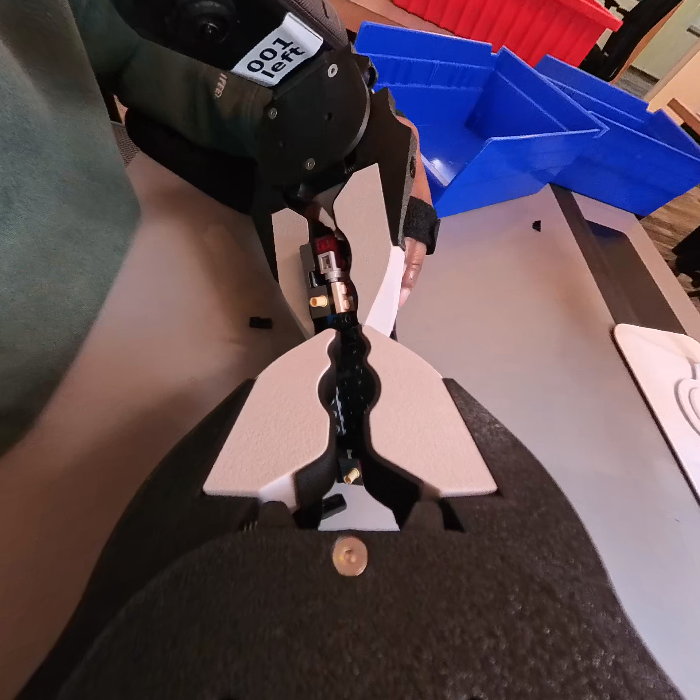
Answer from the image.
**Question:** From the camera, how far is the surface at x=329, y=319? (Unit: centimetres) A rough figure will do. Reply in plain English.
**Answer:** The surface at x=329, y=319 lies at roughly 15 cm from the camera.

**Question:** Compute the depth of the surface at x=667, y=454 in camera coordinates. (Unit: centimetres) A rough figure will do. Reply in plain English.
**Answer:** The depth of the surface at x=667, y=454 is 29 cm.

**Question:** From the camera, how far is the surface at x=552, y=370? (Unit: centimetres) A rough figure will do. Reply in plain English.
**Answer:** From where the picture was taken, the surface at x=552, y=370 is about 30 cm away.

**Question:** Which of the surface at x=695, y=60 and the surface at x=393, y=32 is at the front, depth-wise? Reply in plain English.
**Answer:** Of the surface at x=695, y=60 and the surface at x=393, y=32, the shallower in depth is the surface at x=393, y=32.

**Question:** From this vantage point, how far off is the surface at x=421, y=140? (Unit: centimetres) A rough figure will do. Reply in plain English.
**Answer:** From where the picture was taken, the surface at x=421, y=140 is about 45 cm away.

